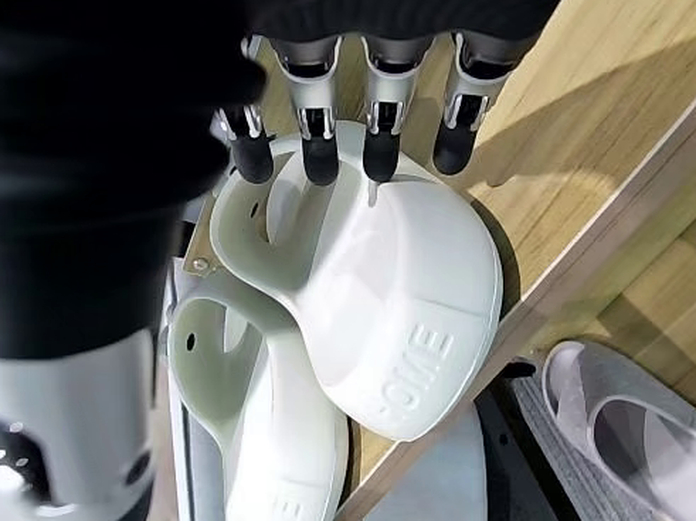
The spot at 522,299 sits 0.16 m from the camera.
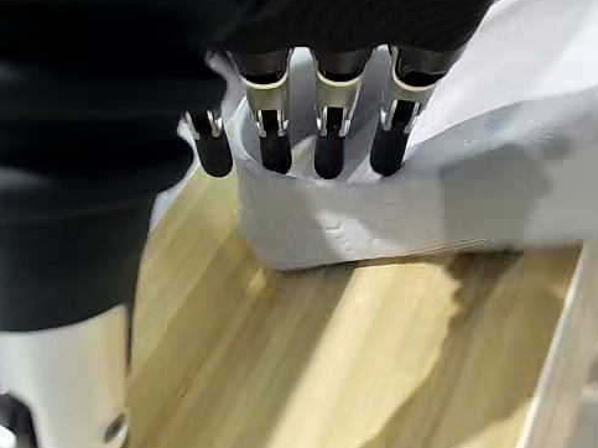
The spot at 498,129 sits 0.12 m from the camera.
